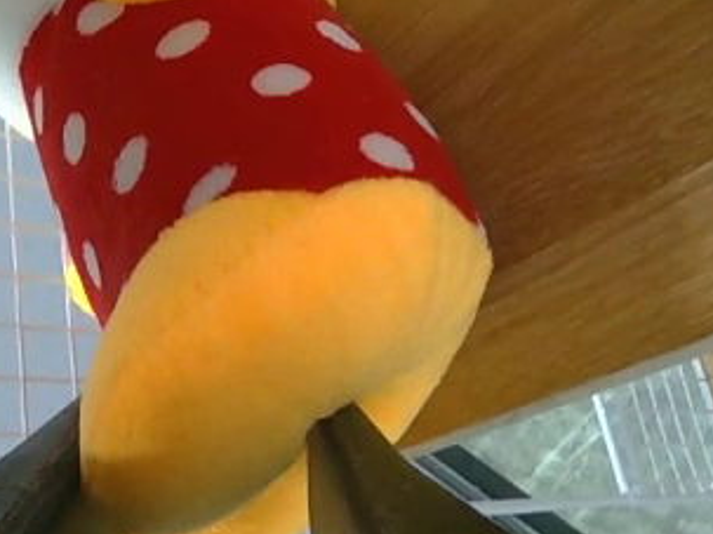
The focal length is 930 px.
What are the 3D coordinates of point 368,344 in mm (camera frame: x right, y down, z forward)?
(1, 10, 115)

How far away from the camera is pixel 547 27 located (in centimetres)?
15.3

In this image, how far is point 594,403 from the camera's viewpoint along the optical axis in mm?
433

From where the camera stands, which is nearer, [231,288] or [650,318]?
[231,288]

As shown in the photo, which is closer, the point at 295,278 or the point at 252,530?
the point at 295,278

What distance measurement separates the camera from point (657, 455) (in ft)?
1.338

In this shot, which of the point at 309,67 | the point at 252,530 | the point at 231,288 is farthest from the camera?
the point at 252,530

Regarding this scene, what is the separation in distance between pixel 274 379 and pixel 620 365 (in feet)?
0.183

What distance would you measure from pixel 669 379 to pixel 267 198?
331 mm

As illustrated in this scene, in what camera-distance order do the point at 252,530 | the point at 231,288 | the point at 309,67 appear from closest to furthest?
the point at 231,288 → the point at 309,67 → the point at 252,530

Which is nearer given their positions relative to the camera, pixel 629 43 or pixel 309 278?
pixel 309 278

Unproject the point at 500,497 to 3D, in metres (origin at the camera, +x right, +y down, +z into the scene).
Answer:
(0.071, 0.115, 0.470)

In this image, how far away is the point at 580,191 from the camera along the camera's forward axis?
0.145m

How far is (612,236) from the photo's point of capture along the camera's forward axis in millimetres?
140

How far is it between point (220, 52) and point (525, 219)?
0.185 ft

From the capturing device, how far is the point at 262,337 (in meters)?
0.106

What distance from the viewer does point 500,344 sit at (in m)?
0.154

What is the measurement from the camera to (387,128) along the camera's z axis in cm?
12.3

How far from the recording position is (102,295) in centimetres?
13.2

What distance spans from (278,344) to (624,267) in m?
0.057

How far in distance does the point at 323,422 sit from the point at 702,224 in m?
0.057

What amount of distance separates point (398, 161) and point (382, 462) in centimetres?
3.8

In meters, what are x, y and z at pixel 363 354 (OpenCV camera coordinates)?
(0.001, 0.011, 0.115)
